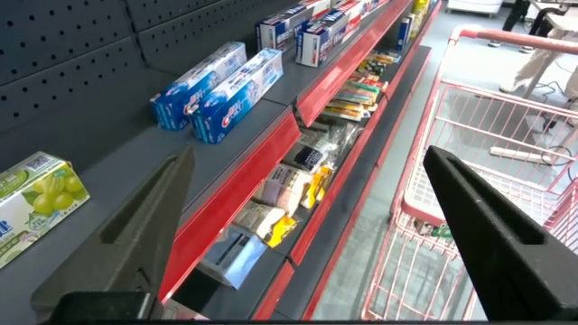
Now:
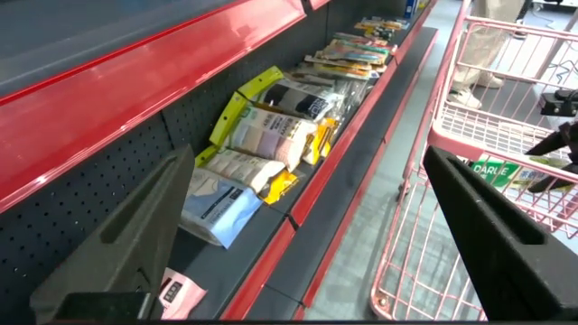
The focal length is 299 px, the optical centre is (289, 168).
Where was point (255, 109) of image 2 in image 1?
hidden
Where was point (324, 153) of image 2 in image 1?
[319, 198]
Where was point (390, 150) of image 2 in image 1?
[383, 172]
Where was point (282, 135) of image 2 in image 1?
[282, 185]
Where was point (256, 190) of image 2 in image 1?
[261, 236]
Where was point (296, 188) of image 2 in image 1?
[295, 232]
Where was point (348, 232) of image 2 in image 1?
[342, 253]
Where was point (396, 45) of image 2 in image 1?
[386, 82]
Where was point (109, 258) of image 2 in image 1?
on the gripper
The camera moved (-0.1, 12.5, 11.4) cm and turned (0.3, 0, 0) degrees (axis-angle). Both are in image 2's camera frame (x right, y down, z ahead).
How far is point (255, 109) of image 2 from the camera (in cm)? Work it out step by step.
In image 1: hidden, so can't triangulate
Depth: about 75.4 cm
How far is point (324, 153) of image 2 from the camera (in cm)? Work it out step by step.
In image 1: (319, 198)
Lens distortion: small
Without the rotation = (319, 198) rotated by (-0.3, 0, 0) degrees = (319, 200)
Shift in y = 200 - 153 = 47 px
Pixels from centre = 200 - 168 = 32 px
Depth = (focal length * move down - pixels from centre * move ahead) / shift = (299 * 12.5 - 32 * 11.4) / 47 = (3737.5 - 364.8) / 47 = 3372.7 / 47 = 71.8 cm
